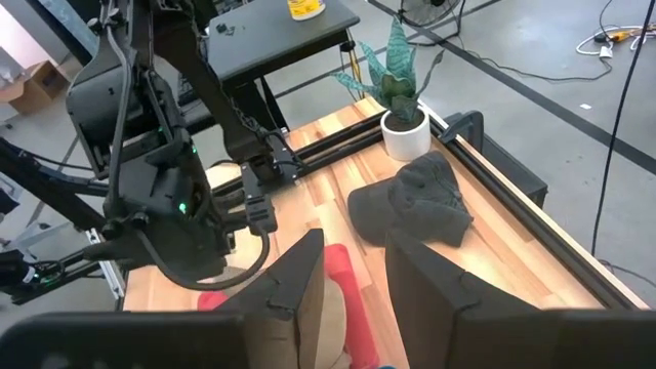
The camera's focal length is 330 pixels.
The surface at (433,215) lies at a distance from the grey hat at (420,200) of about 0.036 m.
Of the surface at (622,19) and the surface at (350,275), the more distant from the viewpoint is the surface at (622,19).
Of the two, the surface at (433,215) and the surface at (522,137), the farther is the surface at (522,137).
A straight line from the surface at (457,347) to the surface at (522,137) would be 2.040 m long.
Comparing the surface at (457,347) and the grey hat at (420,200), the more distant object is the grey hat at (420,200).
From where the picture was taken, the surface at (470,215) is about 0.522 m away.
Measured in 3D, the distance from the surface at (359,115) to the surface at (350,275) is 0.478 m.
